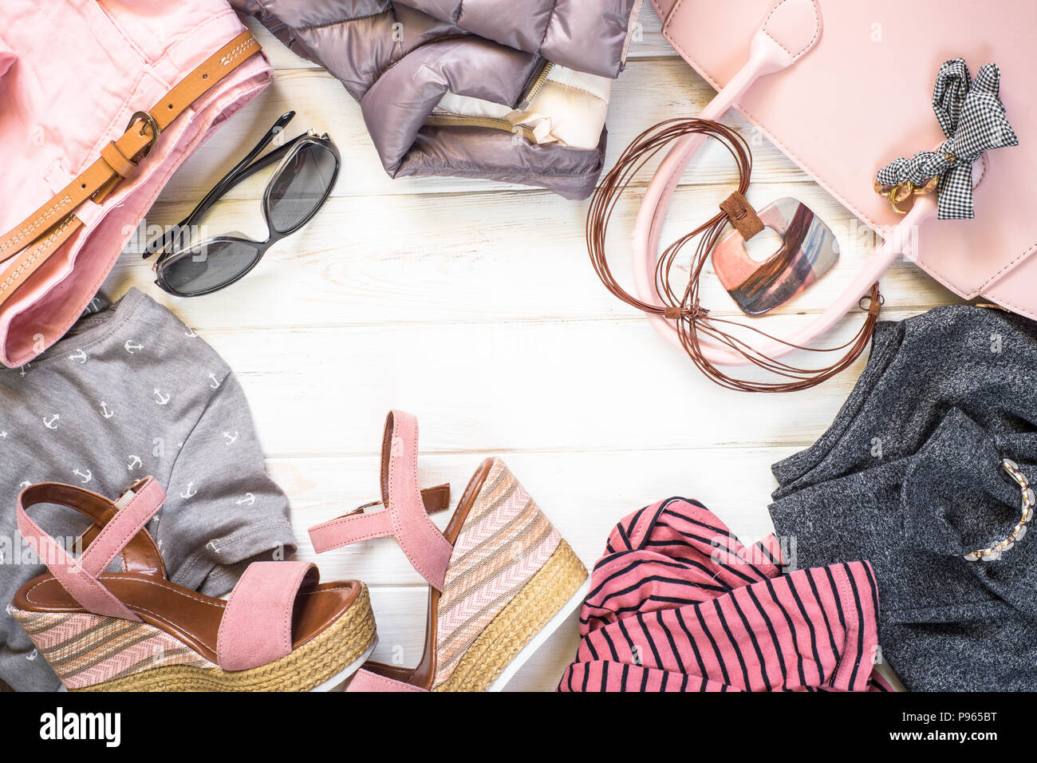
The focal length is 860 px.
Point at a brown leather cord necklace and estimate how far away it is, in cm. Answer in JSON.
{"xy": [708, 238], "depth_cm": 57.5}
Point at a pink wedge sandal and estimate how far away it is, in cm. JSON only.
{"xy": [179, 617], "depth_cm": 56.1}
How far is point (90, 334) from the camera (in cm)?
56.4
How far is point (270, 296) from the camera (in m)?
0.589
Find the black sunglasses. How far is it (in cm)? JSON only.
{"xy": [277, 207], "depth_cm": 57.3}
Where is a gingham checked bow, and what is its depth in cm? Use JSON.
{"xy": [961, 133], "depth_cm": 49.6}
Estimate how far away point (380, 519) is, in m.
0.518
